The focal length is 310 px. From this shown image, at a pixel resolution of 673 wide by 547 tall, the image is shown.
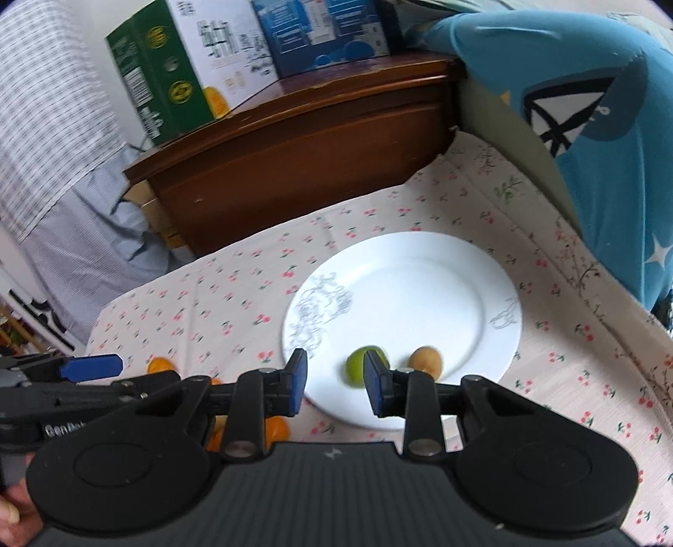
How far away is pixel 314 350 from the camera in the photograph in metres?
0.262

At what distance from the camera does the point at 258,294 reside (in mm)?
345

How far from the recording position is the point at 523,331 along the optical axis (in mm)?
223

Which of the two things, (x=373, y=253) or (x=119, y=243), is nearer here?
(x=373, y=253)

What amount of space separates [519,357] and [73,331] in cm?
98.7

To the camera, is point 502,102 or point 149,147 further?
point 149,147

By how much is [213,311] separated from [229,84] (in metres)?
0.317

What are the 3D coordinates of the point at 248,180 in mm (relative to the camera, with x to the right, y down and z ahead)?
(-121, -146, 418)

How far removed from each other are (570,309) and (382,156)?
302mm

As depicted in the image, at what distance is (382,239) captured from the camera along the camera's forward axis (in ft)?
1.086

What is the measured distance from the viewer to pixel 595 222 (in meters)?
0.153

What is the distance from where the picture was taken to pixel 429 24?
0.349m

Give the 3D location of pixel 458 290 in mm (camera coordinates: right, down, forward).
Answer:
(113, 7, 269)

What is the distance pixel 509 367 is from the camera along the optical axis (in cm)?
20.5

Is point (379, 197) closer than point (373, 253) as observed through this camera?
No

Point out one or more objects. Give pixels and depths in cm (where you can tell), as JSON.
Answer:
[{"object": "white plate", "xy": [421, 295], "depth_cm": 27.9}, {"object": "brown fruit", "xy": [427, 359], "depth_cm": 20.7}, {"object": "green fruit", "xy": [356, 365]}]

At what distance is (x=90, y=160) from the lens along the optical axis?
0.482 meters

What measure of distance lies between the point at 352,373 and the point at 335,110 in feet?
1.011
